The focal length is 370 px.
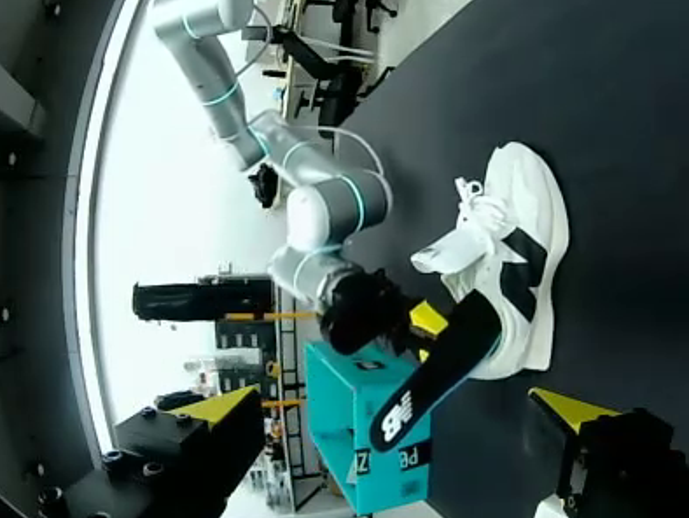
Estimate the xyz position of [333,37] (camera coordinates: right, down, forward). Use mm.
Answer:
(-194, -2393, 3509)

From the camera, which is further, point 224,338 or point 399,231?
point 224,338

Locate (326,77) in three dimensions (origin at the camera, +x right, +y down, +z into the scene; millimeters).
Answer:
(-160, -1267, 2383)

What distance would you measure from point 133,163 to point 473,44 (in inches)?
135.32

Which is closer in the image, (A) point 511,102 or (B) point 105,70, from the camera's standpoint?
(A) point 511,102

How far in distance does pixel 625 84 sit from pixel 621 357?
0.293 metres

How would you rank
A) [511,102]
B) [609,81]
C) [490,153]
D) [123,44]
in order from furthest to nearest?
1. [123,44]
2. [490,153]
3. [511,102]
4. [609,81]

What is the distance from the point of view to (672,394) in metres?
0.226

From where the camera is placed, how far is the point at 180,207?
320.6 cm

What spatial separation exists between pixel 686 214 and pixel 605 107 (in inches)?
6.00

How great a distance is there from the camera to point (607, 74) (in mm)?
294

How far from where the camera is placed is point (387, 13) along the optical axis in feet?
8.944

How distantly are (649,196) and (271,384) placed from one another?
10.267 ft

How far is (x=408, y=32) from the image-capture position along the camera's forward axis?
2.405 m

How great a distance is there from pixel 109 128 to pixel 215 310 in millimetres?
2219

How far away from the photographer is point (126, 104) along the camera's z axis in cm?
300.1

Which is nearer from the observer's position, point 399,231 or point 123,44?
point 399,231

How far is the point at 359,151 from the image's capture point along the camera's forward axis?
1045mm

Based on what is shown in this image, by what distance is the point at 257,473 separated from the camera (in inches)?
126.22

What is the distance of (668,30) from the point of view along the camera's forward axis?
0.205 m

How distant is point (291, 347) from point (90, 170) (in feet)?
8.378

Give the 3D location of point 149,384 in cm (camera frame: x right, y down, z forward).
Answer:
(-195.4, 120.7, 313.4)

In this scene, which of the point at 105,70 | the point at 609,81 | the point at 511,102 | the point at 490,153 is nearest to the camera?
the point at 609,81
